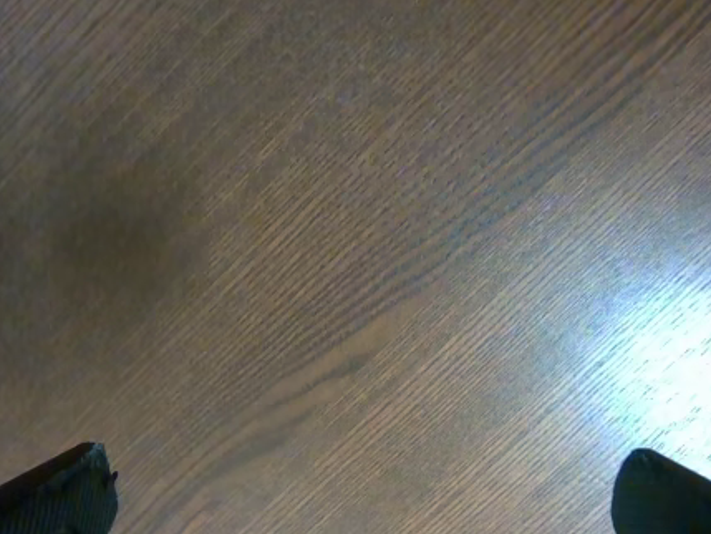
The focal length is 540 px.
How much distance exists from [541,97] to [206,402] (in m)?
0.20

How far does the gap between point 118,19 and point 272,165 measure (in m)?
0.09

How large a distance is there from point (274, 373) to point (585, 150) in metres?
0.17

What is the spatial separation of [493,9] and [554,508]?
0.22 metres

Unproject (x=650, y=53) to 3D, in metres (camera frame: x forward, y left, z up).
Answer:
(0.229, -0.127, 0.091)

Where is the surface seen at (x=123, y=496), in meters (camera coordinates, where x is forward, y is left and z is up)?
(0.249, 0.108, -0.107)

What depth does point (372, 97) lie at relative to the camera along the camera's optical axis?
0.764ft

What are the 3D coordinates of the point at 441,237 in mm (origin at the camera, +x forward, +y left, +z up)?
(236, -38, 13)

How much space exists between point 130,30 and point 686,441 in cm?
30.8

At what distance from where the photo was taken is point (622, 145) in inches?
9.12

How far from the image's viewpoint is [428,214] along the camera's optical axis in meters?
0.24

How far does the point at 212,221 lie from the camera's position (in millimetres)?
239

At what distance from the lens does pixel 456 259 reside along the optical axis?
9.32 inches

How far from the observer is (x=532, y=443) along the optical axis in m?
0.24

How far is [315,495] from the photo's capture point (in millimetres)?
246

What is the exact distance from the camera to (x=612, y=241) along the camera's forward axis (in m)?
0.23

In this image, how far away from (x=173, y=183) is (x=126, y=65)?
5.4 centimetres

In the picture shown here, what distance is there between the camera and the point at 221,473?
24.7 cm
